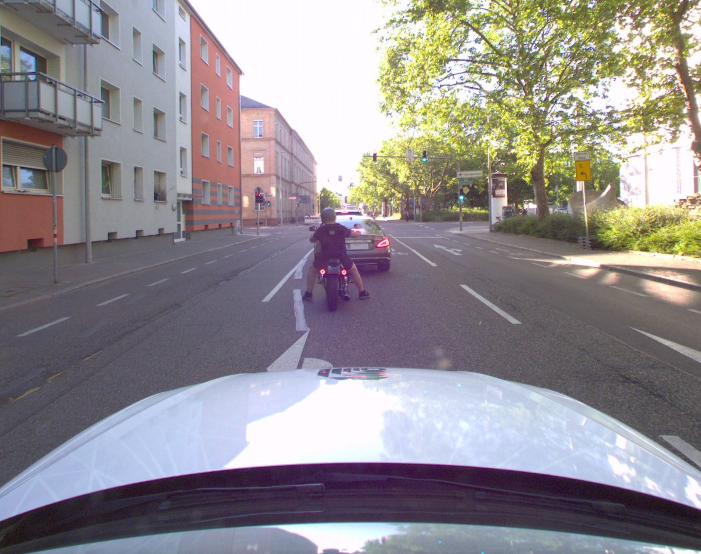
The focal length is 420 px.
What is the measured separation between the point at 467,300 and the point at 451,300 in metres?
0.27

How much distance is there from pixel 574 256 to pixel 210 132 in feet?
67.5

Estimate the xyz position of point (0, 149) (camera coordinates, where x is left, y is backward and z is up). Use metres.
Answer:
(8.51, -9.68, 3.05)

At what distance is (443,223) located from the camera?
42731 mm

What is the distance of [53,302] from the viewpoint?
805 cm

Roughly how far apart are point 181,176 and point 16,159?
9939 mm

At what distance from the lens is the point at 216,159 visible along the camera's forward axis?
25.4m

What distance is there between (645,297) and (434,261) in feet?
19.4

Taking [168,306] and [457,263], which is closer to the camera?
[168,306]

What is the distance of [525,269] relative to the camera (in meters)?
10.8

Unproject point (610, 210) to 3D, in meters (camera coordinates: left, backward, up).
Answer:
(-9.51, -15.15, 2.45)

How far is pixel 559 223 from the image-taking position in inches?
701

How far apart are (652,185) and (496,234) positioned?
10375 millimetres

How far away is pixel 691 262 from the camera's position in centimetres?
1057

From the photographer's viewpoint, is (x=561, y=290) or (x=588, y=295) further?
(x=561, y=290)

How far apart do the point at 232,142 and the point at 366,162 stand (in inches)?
1851

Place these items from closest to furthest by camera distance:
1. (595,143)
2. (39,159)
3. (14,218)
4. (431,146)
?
(14,218) < (39,159) < (595,143) < (431,146)

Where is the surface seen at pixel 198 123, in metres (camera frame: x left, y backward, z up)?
(8.50, -22.13, 8.45)

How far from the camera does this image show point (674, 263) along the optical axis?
10612 millimetres

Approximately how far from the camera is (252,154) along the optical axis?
1849 inches

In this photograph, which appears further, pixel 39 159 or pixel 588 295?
pixel 39 159

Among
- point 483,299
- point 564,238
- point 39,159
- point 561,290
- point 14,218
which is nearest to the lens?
point 483,299

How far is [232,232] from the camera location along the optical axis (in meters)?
29.7
